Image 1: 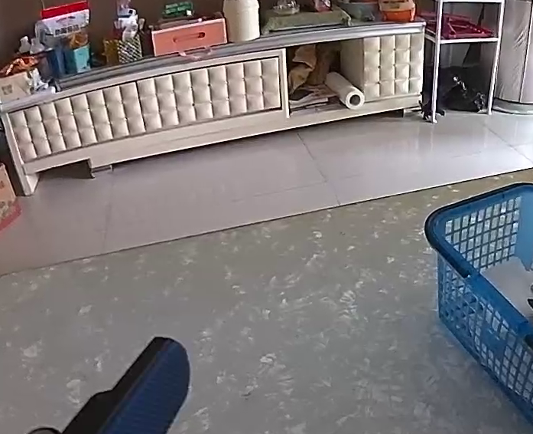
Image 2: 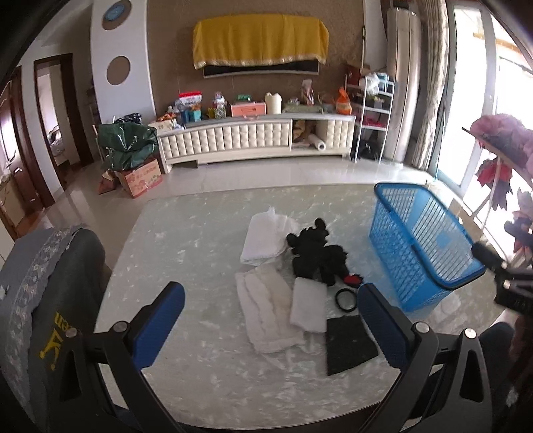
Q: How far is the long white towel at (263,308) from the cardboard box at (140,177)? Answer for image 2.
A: 148 cm
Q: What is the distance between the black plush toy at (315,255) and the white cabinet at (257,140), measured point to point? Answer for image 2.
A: 141 cm
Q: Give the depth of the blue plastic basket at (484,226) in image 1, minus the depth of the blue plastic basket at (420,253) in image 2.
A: 25 cm
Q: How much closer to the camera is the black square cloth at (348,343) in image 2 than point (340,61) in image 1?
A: 171 cm
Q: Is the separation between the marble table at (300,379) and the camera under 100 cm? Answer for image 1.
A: Yep
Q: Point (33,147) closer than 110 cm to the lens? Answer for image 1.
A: Nope
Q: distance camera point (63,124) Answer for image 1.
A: 161 cm
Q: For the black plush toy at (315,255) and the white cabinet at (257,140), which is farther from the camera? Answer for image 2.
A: The white cabinet
